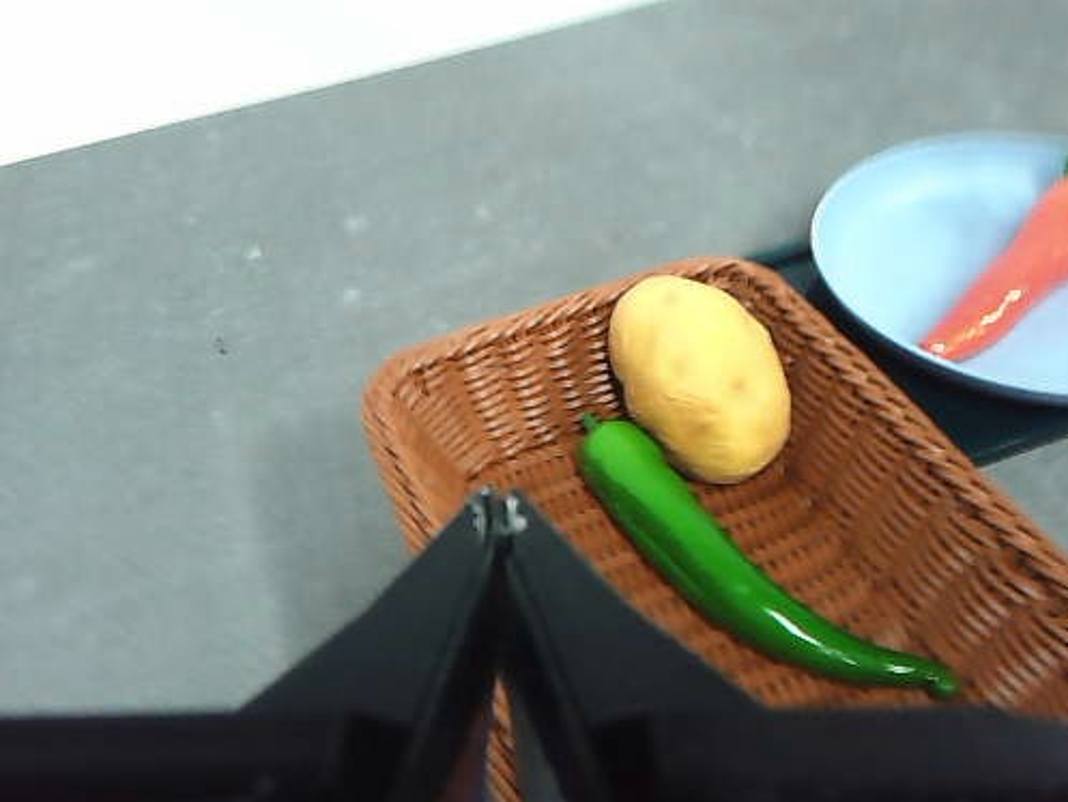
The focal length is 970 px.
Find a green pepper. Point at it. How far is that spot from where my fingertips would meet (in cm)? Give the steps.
Where the fingertips would meet: at (497, 522), depth ≈ 13.3 cm
Green pepper: at (637, 484), depth ≈ 38.3 cm
Ahead = object depth - fingertip depth = 38.3 - 13.3 = 25.0 cm
Right of the fingertips ≈ 5.5 cm
Down from the fingertips ≈ 3.6 cm
Distance = √(ahead² + right² + down²) = √(25.0² + 5.5² + 3.6²) = 25.8 cm
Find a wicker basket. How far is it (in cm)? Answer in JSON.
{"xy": [871, 519], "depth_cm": 37.4}
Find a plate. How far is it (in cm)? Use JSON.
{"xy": [907, 226], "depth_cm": 54.1}
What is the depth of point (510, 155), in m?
0.66
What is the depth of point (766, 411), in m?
0.39
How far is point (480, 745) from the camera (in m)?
0.11
